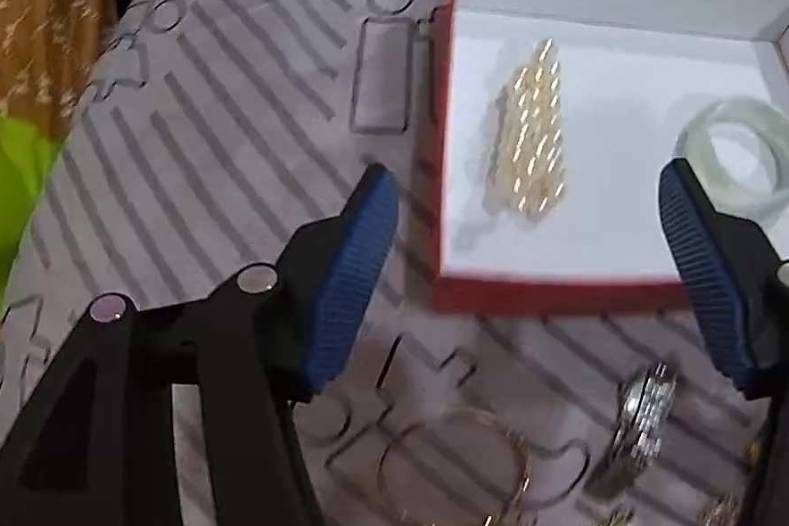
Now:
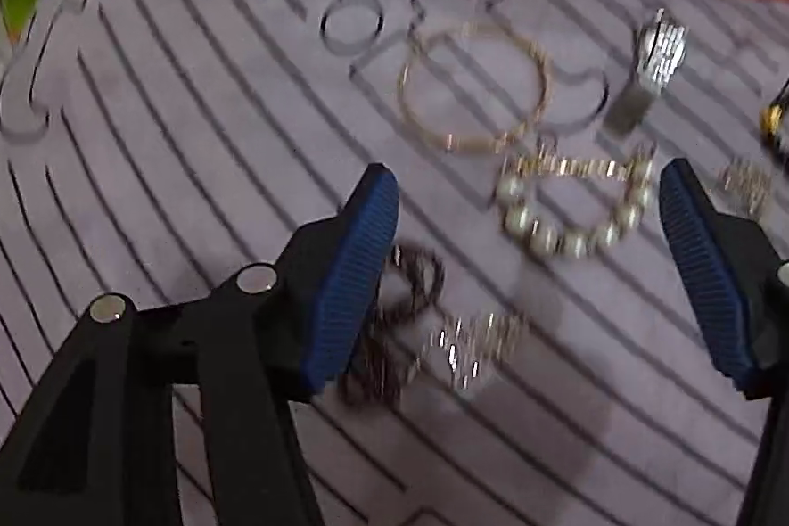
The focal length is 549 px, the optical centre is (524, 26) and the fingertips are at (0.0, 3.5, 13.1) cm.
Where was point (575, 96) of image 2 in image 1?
[555, 470]
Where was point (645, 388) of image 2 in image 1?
out of view
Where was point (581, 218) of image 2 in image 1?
out of view
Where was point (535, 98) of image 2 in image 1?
[514, 478]
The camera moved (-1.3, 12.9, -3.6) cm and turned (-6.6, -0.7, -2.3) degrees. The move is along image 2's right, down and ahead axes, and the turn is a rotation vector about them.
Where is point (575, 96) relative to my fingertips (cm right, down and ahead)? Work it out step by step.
In image 1: (555, 470)
Lens distortion: too large to triangulate
Depth ≈ 22.1 cm
Right of the camera = (x - centre x) × depth / focal length = (575 - 524) × 22.1 / 549 = 2.1 cm
Down from the camera = (y - centre y) × depth / focal length = (96 - 26) × 22.1 / 549 = 2.8 cm
From the fingertips = (right, down, depth) - fingertips = (2.1, 2.8, 22.1) - (0.0, 3.5, 13.1) = (2.1, -0.7, 9.0) cm
Would closing now pinch that exact spot? no
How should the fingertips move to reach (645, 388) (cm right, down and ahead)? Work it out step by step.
In image 1: out of view, so can't triangulate
Depth ≈ 15.8 cm
Right of the camera ≈ 4.2 cm
Down from the camera ≈ 12.6 cm
From the fingertips = (right, down, depth) - fingertips = (4.2, 12.6, 15.8) - (0.0, 3.5, 13.1) = (4.2, 9.1, 2.7) cm
Would closing now pinch that exact spot? no
